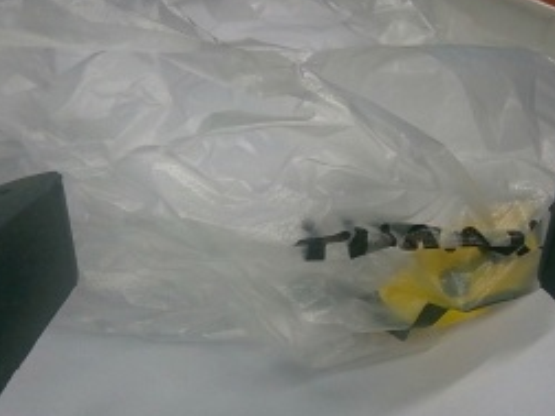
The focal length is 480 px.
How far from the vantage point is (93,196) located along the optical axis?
13.9 cm

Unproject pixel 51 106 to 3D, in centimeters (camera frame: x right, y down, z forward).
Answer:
(-7.2, -3.2, 15.0)

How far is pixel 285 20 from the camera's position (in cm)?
31.7

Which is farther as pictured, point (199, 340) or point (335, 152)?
point (199, 340)

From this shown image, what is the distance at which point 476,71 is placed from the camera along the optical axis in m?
0.173

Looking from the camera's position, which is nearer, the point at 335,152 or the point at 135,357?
the point at 335,152

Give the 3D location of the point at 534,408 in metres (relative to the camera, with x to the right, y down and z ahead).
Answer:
(0.090, 0.070, 0.169)

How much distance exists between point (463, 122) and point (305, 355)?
96 millimetres

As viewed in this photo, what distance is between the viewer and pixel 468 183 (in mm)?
164

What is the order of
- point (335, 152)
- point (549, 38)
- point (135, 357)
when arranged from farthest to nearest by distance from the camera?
point (549, 38)
point (135, 357)
point (335, 152)

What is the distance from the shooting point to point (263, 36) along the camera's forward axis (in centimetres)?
30.5

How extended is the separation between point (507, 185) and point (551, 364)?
0.238 feet

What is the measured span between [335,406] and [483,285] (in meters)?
0.066

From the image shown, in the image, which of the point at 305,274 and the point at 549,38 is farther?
the point at 549,38

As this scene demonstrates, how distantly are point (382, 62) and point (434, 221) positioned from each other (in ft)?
0.183

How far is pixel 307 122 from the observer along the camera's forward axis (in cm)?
13.1

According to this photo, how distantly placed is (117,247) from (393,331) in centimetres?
8.8

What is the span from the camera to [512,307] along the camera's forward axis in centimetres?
20.6

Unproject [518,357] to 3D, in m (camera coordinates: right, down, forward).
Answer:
(0.093, 0.058, 0.185)

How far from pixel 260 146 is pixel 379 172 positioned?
0.116ft

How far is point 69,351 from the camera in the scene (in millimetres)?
159

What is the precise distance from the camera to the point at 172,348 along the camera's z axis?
166 mm

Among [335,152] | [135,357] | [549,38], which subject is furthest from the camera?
[549,38]
